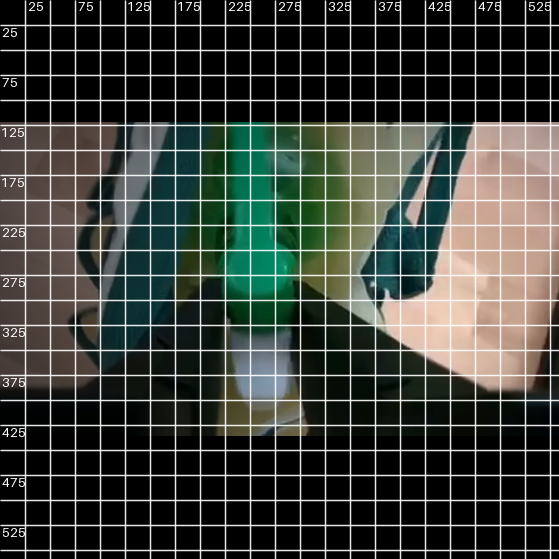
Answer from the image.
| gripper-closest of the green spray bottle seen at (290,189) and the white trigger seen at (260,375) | The white trigger. |
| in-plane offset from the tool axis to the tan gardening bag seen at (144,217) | Left by 3.1 cm, up by 1.6 cm. |
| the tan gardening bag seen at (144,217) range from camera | 11.9 cm. |
